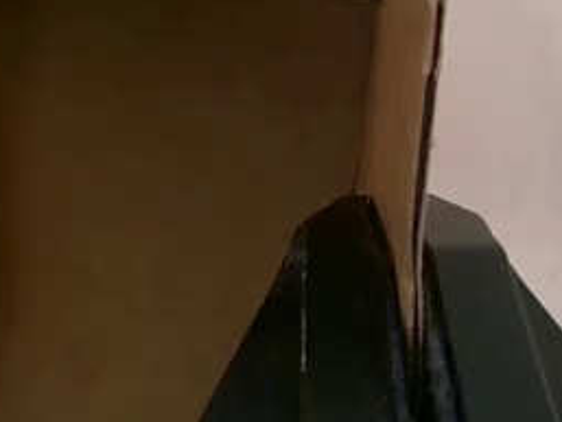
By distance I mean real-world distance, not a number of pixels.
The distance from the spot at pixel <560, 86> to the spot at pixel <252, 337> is 7.0 cm.
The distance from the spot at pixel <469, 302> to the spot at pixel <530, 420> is 1.1 cm.
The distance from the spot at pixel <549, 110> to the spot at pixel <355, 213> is 5.2 cm.
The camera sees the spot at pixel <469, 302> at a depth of 6.7 cm.
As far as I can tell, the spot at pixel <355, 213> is 8.0 cm from the camera.
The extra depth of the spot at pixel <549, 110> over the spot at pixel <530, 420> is 5.8 cm.
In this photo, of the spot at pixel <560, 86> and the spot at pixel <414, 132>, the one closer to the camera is the spot at pixel <414, 132>.
